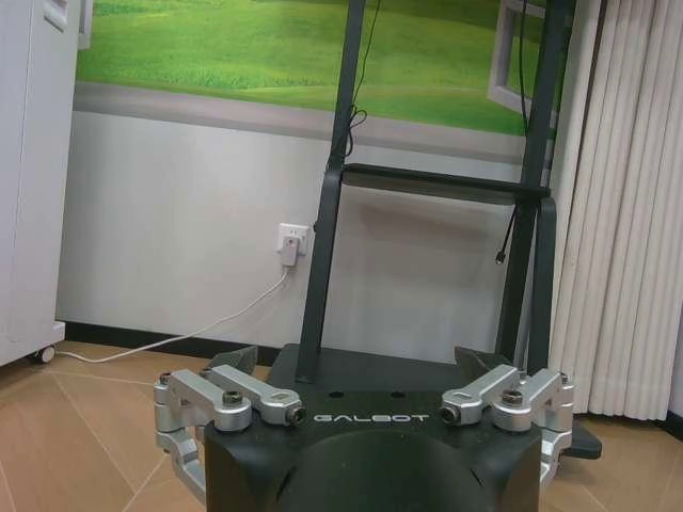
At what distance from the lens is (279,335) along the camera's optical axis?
1.266 meters

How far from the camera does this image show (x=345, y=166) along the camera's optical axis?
951 millimetres

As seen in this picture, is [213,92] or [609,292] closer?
[609,292]

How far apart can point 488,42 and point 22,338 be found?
1439 mm

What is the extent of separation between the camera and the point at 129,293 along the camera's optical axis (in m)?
1.260

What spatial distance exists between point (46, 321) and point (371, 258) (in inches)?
34.18

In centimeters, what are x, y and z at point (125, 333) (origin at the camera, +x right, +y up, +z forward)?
(-64.0, -22.1, 126.3)

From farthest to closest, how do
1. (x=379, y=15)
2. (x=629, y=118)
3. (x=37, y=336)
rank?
(x=379, y=15)
(x=629, y=118)
(x=37, y=336)

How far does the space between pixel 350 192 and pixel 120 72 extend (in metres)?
0.758

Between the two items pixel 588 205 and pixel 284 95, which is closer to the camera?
pixel 588 205

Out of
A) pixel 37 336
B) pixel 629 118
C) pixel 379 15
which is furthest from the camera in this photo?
pixel 379 15

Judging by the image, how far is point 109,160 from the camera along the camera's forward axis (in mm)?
1225

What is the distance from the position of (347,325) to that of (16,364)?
870mm

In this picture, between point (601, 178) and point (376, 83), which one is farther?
point (376, 83)

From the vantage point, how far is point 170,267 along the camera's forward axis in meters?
1.253

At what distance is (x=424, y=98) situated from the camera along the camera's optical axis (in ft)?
3.984

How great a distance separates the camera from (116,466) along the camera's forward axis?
70.3cm

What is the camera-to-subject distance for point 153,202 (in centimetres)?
123.6

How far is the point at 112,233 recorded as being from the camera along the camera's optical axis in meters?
1.243

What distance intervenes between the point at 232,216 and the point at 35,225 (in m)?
0.482

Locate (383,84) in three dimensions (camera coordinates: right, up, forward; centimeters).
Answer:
(13.8, 51.3, 121.1)

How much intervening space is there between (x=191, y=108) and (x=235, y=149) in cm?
17.5

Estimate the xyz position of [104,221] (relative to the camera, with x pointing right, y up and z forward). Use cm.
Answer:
(-69.3, 11.8, 124.0)
